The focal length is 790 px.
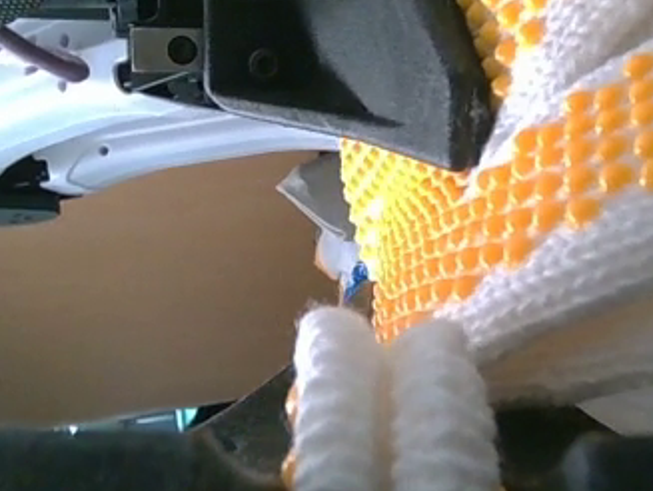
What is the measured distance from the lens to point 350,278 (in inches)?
39.23

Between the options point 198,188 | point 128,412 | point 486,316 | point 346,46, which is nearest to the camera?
point 486,316

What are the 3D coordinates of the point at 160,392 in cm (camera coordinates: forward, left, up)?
(142.5, 28.2, -25.2)

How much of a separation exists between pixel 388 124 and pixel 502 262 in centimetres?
3.2

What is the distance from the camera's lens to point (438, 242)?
9.5 cm

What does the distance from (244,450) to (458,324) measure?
27 millimetres

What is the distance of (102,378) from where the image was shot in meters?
1.383

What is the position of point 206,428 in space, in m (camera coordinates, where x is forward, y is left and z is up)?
(0.080, 0.011, -0.018)

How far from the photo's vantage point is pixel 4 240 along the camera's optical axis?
3.797 ft

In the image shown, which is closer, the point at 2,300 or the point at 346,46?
the point at 346,46

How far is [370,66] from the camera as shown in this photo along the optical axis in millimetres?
113

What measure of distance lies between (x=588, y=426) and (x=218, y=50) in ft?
0.329

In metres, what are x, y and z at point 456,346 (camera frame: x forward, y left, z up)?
(0.074, -0.012, -0.009)

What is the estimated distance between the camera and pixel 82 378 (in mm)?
1377

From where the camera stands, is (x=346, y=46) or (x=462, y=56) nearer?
(x=462, y=56)

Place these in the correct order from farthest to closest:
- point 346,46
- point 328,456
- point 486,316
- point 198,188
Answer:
point 198,188 → point 346,46 → point 486,316 → point 328,456

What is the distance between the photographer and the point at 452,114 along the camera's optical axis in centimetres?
9.0

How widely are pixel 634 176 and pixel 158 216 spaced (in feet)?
3.662

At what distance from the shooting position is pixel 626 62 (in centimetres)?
7.4

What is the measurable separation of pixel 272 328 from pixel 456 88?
1.263 meters

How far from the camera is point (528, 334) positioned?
8.0 cm

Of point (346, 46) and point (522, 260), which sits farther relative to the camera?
point (346, 46)
